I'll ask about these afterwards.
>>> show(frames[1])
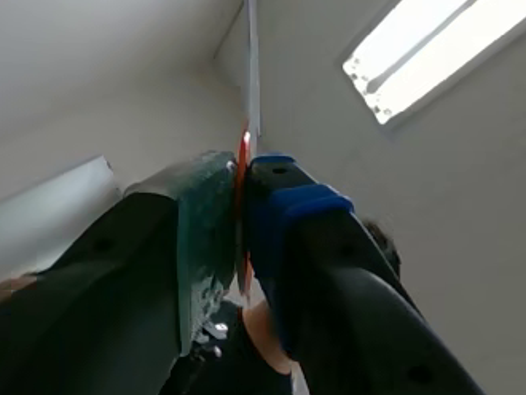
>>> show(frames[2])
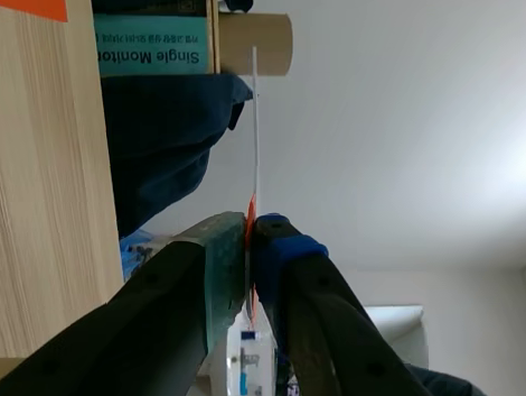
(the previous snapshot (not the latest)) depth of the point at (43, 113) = 2.31 meters
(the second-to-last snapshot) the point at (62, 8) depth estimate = 1.71 meters
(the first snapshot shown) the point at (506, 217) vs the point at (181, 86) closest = the point at (506, 217)
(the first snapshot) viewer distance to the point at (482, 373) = 2.22 meters
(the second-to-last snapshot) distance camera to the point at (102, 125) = 2.49 meters
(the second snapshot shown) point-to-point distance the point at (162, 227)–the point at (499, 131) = 1.43 meters
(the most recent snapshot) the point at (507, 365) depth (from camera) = 2.27 meters
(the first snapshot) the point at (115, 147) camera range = 2.49 meters
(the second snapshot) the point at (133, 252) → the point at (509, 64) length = 1.58 meters
